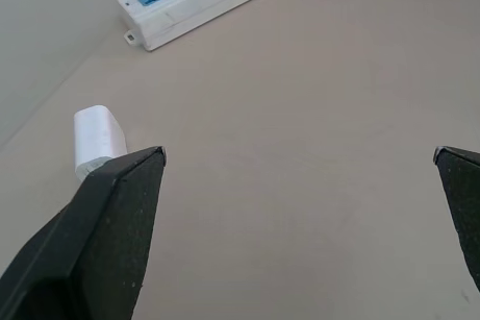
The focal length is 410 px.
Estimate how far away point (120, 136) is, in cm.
26.3
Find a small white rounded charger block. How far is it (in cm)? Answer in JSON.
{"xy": [96, 139], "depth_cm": 24.0}
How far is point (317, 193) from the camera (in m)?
0.231
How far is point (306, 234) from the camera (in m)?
0.213
